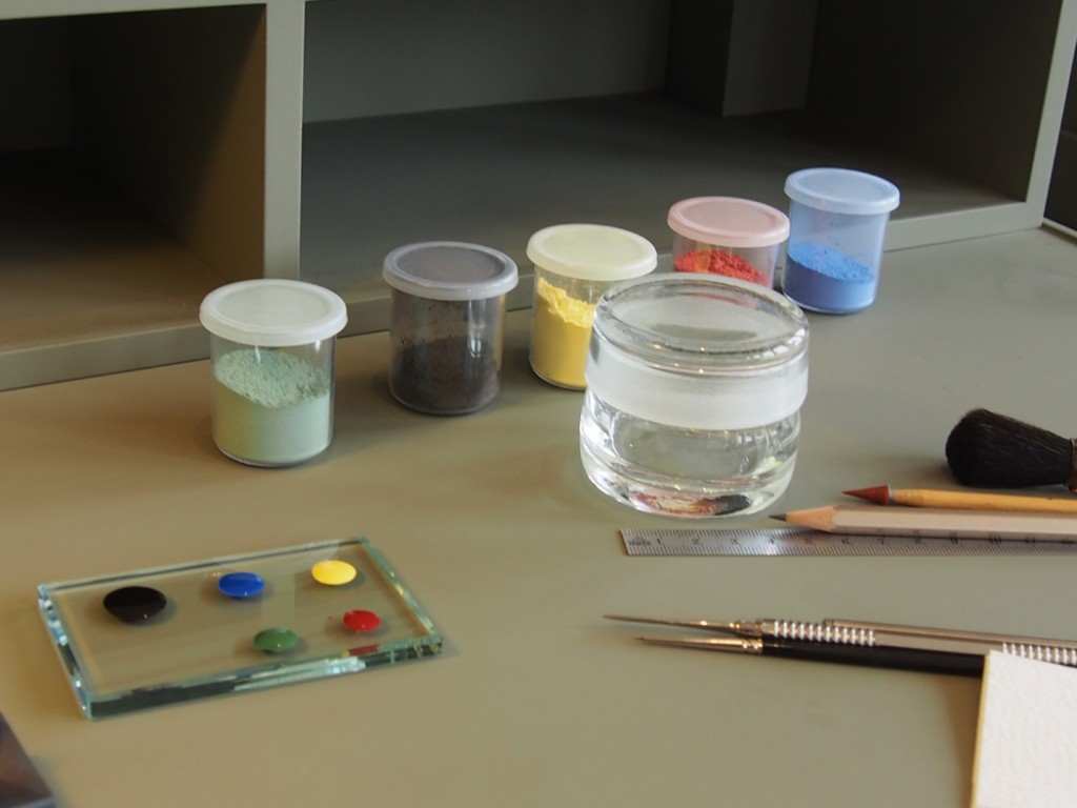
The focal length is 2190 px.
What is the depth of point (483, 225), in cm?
79.6
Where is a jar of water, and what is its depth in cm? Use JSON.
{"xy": [693, 396], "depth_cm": 61.8}
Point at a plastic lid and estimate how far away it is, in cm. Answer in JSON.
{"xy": [272, 312], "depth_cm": 63.9}
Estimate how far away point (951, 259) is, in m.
0.83
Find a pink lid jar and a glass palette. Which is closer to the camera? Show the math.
Pink lid jar: at (728, 237), depth ≈ 73.0 cm
Glass palette: at (231, 628), depth ≈ 56.3 cm
Compare the depths: 56.3 < 73.0
Closer to the camera: glass palette
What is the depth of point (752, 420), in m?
0.62
